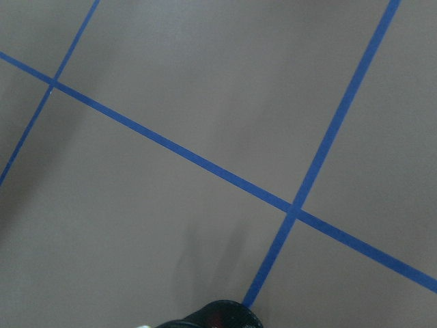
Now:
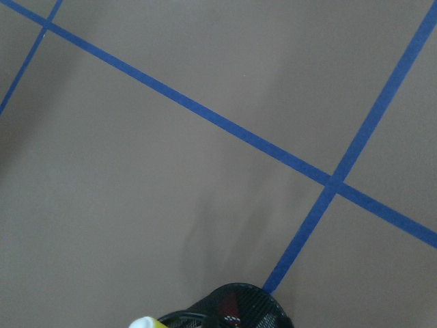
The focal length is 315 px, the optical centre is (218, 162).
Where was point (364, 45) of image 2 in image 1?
[311, 98]
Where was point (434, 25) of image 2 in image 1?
[364, 81]
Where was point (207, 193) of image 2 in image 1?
[192, 223]
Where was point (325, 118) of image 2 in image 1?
[284, 157]
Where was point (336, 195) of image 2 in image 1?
[296, 220]
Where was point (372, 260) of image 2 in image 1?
[327, 272]
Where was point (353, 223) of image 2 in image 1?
[310, 242]
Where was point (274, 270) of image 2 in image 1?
[250, 286]
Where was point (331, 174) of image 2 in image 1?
[291, 203]
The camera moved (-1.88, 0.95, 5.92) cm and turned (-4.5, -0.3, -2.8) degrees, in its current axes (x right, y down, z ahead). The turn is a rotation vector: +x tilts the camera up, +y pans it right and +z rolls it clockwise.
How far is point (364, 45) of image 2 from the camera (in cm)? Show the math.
Match in image 1: (311, 98)
Lens distortion: small
Corrected for the turn = (311, 98) rotated by (4.5, 0.3, 2.8) degrees = (318, 76)
Shift in x = 318 - 364 = -46 px
Pixels from centre = 318 - 218 = 100 px
Depth = (focal length · move right - pixels from centre · move ahead) / shift = (315 · (-1.88) - 100 · 5.92) / (-46) = (-592.2 - 592) / (-46) = -1184.2 / (-46) = 25.7 cm
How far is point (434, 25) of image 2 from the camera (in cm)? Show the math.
Match in image 1: (364, 81)
Lens distortion: small
Corrected for the turn = (364, 81) rotated by (4.5, 0.3, 2.8) degrees = (374, 61)
Shift in x = 374 - 434 = -60 px
Pixels from centre = 374 - 218 = 156 px
Depth = (focal length · move right - pixels from centre · move ahead) / shift = (315 · (-1.88) - 156 · 5.92) / (-60) = (-592.2 - 923.52) / (-60) = -1515.72 / (-60) = 25.3 cm
